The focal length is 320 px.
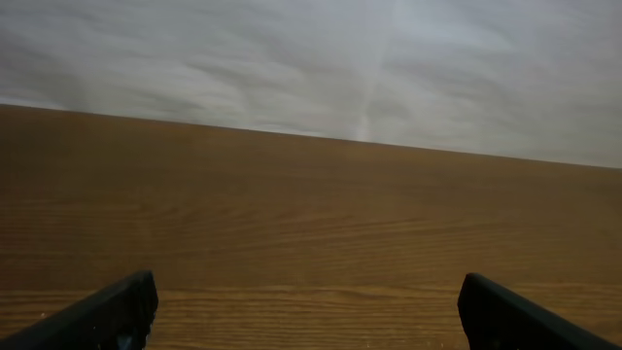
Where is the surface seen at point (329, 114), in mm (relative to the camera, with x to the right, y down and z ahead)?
(50, -125, 639)

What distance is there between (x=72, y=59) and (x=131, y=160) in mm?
225

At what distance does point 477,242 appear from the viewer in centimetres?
43.7

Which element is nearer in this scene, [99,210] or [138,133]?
[99,210]

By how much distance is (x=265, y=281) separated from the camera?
0.313 metres

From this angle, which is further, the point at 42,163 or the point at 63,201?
the point at 42,163

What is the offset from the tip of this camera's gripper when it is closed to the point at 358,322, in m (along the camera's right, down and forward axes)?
(0.049, 0.101, 0.195)

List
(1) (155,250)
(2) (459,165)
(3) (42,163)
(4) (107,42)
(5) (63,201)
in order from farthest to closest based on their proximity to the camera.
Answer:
(2) (459,165) → (4) (107,42) → (3) (42,163) → (5) (63,201) → (1) (155,250)

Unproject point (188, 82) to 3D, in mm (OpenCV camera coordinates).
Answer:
(-211, -168, 563)

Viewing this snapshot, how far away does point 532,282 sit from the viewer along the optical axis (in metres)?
0.387

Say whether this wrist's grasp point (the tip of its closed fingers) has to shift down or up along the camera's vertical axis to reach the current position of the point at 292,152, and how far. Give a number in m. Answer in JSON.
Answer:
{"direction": "up", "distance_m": 0.078}

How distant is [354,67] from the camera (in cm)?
59.5

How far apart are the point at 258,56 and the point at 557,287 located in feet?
1.825

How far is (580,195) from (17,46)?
1.065 m

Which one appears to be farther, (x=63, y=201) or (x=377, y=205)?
(x=377, y=205)

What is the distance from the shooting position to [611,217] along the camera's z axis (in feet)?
1.930

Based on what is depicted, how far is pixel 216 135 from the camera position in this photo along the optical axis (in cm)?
57.1

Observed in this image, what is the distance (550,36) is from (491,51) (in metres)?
0.122

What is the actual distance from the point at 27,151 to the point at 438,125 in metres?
0.725

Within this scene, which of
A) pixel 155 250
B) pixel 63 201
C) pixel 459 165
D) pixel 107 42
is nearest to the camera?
pixel 155 250

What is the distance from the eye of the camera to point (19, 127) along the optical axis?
46.7 cm

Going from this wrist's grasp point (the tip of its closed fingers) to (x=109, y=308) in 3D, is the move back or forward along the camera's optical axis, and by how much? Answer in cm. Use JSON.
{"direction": "back", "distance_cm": 1.8}

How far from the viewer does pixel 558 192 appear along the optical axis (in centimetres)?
63.7

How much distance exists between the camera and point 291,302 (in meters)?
0.297

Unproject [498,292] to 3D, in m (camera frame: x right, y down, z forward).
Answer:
(0.049, 0.029, 0.079)

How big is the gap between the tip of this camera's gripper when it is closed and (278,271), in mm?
241

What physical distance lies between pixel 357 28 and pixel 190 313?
1.688 ft
